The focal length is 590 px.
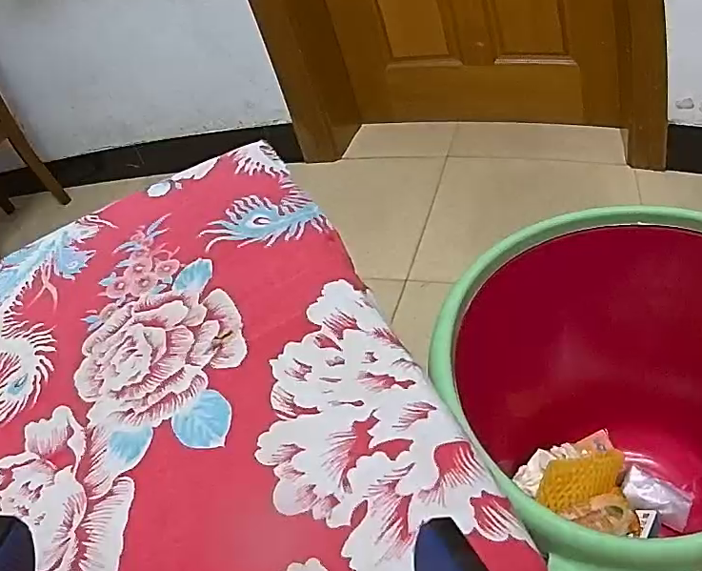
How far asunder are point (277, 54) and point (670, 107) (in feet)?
3.207

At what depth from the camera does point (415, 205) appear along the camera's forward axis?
1378 millimetres

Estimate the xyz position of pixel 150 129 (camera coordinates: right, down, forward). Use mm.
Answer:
(-609, -509, 1736)

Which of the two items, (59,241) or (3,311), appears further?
(59,241)

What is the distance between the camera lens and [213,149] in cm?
172.3

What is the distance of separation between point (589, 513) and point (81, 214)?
1805 mm

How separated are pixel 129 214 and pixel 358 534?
0.362m

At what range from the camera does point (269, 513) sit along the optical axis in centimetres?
23.5

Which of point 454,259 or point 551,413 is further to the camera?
point 454,259

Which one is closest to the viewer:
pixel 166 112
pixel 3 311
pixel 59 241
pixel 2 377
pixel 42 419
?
pixel 42 419

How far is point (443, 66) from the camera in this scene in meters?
1.544

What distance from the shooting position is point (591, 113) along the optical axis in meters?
1.476

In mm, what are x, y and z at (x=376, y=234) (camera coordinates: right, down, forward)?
(59, -114, 1324)

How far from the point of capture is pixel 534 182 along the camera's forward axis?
135.6cm

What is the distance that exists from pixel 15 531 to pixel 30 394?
0.273 metres

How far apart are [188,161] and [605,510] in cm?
166.0

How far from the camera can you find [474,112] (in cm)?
160.6

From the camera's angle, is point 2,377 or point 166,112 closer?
point 2,377

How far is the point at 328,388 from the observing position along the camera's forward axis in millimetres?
284

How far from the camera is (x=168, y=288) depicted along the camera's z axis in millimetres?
379

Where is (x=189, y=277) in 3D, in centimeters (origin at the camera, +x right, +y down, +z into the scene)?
(-10.8, -0.6, 38.3)

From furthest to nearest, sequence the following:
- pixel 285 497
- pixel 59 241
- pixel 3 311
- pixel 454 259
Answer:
1. pixel 454 259
2. pixel 59 241
3. pixel 3 311
4. pixel 285 497

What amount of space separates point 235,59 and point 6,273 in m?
1.199
